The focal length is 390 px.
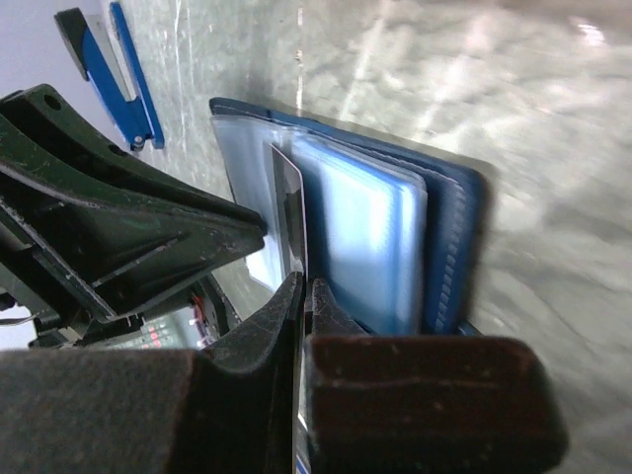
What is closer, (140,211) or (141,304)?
(140,211)

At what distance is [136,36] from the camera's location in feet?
1.191

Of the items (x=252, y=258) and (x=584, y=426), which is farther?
(x=252, y=258)

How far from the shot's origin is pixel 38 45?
49.1 centimetres

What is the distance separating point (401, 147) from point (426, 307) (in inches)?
1.79

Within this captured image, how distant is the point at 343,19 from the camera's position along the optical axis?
11.3 centimetres

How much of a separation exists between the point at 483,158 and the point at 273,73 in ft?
0.341

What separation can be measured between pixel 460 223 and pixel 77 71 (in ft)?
1.997

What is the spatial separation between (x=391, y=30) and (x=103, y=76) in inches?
14.95

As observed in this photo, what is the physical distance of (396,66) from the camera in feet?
0.333

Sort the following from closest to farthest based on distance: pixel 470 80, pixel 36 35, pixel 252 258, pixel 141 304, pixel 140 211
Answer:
1. pixel 470 80
2. pixel 140 211
3. pixel 141 304
4. pixel 252 258
5. pixel 36 35

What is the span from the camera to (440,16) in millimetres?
86

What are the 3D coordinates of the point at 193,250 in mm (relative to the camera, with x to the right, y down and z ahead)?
(-63, 8, 186)

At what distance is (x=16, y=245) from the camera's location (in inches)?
6.38

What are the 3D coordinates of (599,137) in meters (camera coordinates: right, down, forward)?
(0.048, -0.017, 0.067)

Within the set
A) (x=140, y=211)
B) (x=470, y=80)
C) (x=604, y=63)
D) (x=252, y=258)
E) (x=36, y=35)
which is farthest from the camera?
(x=36, y=35)

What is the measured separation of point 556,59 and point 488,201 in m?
0.032

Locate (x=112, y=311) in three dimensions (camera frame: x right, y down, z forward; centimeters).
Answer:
(-10.1, 3.7, 18.4)

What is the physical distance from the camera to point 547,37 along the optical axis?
0.069 m

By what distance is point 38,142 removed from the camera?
17.6 centimetres

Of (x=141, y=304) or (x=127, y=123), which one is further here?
(x=127, y=123)

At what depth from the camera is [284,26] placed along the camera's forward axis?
14.1cm

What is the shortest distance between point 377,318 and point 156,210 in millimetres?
108
